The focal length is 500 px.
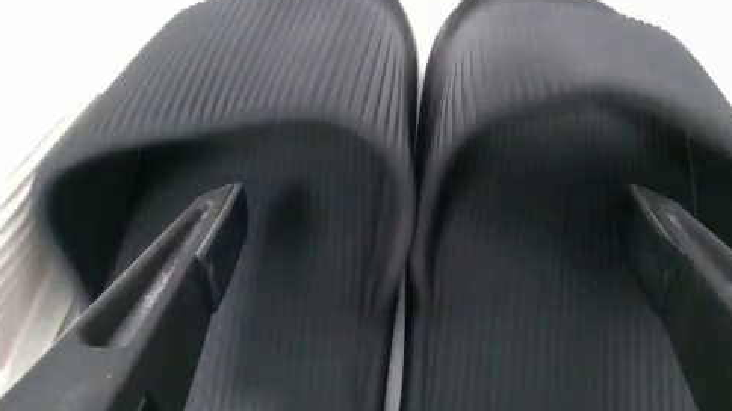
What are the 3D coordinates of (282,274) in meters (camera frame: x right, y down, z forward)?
(-0.025, 0.021, 0.148)

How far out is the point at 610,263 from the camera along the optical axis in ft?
0.455

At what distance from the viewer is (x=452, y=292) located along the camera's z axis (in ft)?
0.462

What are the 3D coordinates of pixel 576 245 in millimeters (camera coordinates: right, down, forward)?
(63, 12, 141)

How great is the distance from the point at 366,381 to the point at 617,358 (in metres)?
0.070

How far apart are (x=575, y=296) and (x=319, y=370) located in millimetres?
76

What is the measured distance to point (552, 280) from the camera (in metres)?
0.140

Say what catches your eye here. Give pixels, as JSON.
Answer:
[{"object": "black slippers", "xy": [268, 121]}]

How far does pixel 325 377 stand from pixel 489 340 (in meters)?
0.047

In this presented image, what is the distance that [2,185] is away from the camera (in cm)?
17.6

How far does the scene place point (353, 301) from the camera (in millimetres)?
142

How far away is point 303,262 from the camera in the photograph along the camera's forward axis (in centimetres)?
14.9

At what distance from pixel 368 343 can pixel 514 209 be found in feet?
0.190

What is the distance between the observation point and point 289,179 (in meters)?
0.152

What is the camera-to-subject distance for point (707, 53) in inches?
6.27
